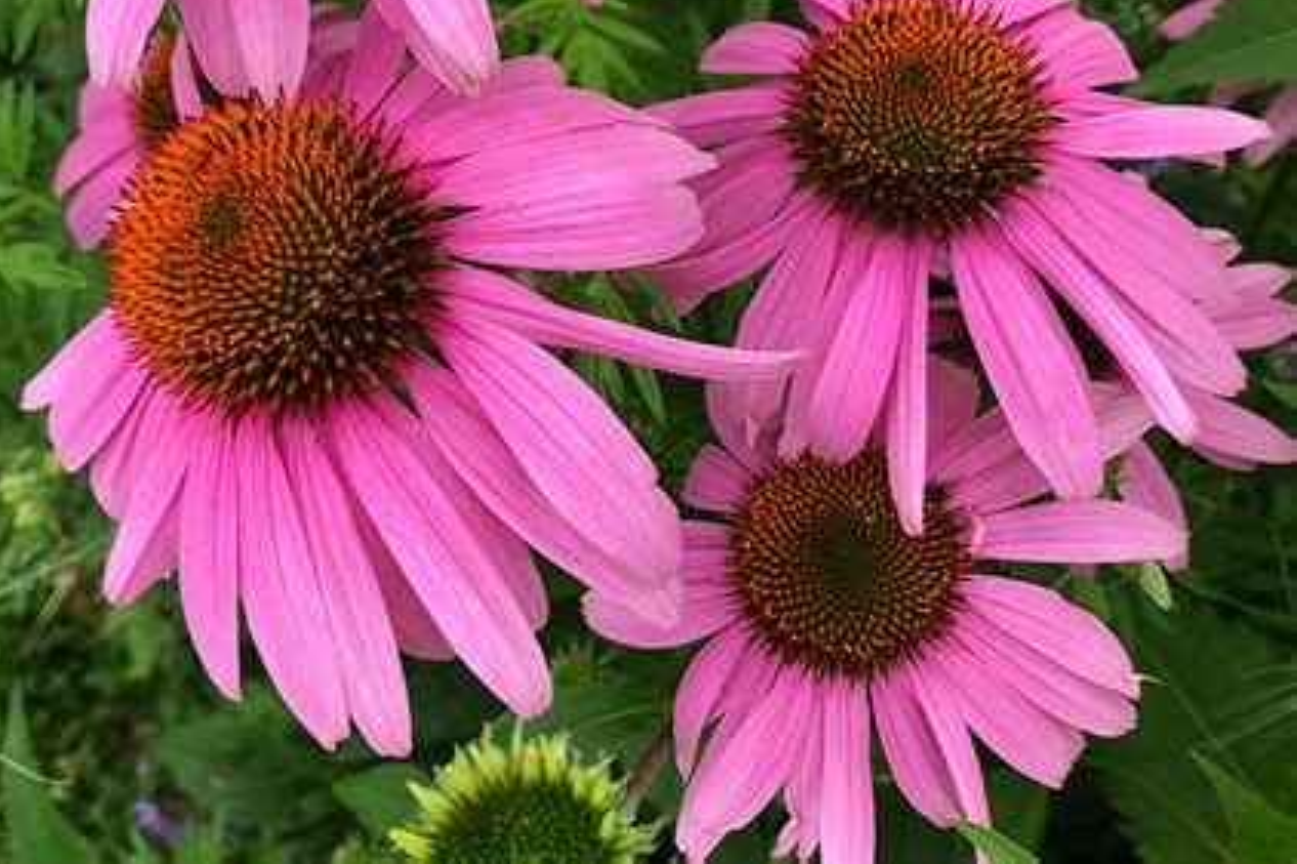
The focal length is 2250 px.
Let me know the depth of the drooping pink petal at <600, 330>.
about 8.8 in
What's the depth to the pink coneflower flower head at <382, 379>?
about 9.5 in
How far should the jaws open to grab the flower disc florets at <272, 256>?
about 1.4 in
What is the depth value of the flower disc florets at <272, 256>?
about 9.3 in
